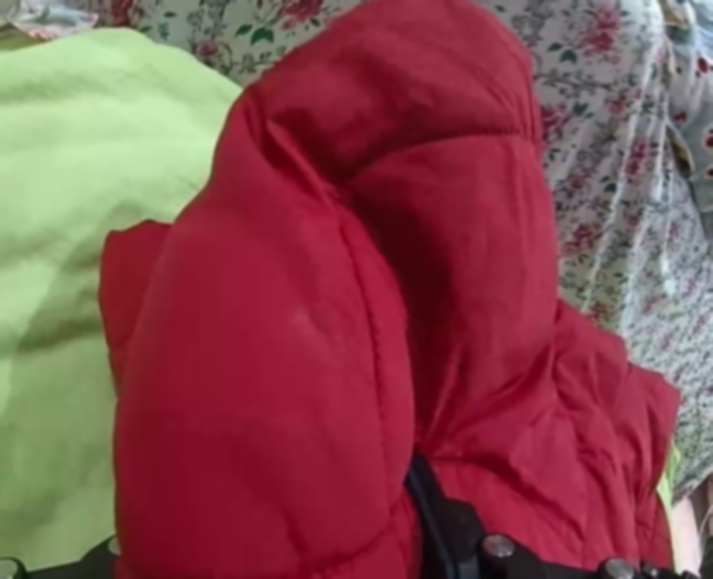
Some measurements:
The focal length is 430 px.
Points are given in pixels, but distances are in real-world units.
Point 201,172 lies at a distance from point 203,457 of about 8 inches.
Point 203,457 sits 2 inches from the camera.
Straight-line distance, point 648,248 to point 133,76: 23 inches.
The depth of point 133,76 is 9 inches.
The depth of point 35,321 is 5 inches.
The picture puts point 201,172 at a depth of 9 inches.
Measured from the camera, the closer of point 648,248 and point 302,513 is point 302,513.
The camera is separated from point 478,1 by 10 inches.
